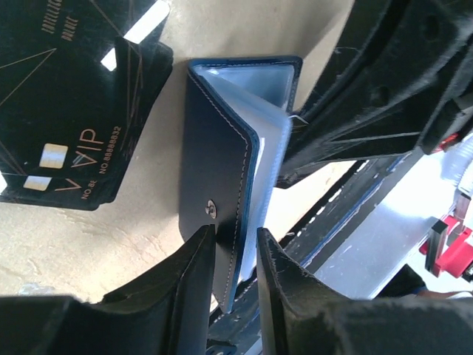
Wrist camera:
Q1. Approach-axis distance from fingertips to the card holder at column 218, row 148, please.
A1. Roughly 2.2 cm

